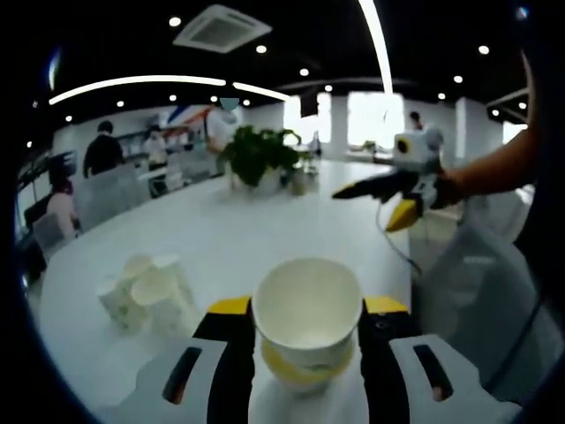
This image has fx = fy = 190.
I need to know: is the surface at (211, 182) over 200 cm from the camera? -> No
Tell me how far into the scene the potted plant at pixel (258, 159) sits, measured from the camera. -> 68.9 cm
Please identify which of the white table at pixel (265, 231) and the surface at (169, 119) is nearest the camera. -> The white table at pixel (265, 231)
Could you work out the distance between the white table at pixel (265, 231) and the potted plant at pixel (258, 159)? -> 33.8 cm
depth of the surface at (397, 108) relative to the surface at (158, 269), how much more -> 371.9 cm
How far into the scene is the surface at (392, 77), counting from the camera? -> 307.8 cm
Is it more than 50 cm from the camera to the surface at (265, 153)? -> Yes
